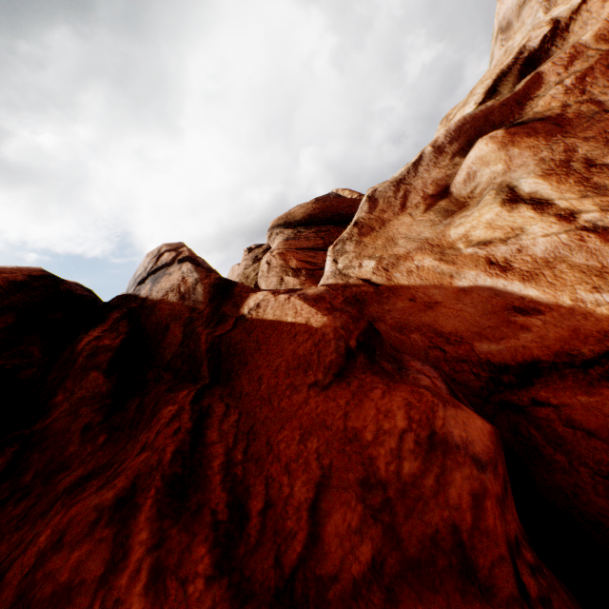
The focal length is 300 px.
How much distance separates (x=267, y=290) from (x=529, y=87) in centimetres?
740

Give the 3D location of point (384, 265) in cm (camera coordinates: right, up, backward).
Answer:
(188, 92, -712)

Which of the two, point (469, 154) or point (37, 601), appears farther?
point (469, 154)

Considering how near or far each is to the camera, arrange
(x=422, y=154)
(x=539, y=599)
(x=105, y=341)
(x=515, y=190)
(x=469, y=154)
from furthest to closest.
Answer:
(x=422, y=154) > (x=469, y=154) > (x=515, y=190) > (x=105, y=341) > (x=539, y=599)

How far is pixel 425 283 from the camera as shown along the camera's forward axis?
6484mm

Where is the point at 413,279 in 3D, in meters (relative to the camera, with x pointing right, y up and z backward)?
(2.38, 0.55, -6.66)

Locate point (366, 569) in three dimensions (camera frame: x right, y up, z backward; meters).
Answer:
(0.45, -1.91, -2.19)

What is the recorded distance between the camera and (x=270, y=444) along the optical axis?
304cm

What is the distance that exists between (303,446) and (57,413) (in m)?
3.10

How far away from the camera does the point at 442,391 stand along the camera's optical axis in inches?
142

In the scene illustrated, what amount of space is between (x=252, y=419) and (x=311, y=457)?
891 mm

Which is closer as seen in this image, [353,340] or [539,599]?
[539,599]

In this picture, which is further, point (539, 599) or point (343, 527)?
point (539, 599)

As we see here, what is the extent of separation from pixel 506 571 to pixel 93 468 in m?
3.78

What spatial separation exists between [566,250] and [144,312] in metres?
7.56

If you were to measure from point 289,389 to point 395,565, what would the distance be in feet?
5.77

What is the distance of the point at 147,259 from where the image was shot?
7508mm

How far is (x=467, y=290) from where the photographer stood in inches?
238

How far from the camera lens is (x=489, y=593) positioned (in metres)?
2.33

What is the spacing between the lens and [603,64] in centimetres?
611

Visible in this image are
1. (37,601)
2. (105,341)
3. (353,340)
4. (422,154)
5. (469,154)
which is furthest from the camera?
(422,154)

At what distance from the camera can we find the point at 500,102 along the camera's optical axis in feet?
23.2

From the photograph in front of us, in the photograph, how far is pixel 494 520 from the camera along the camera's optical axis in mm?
2502
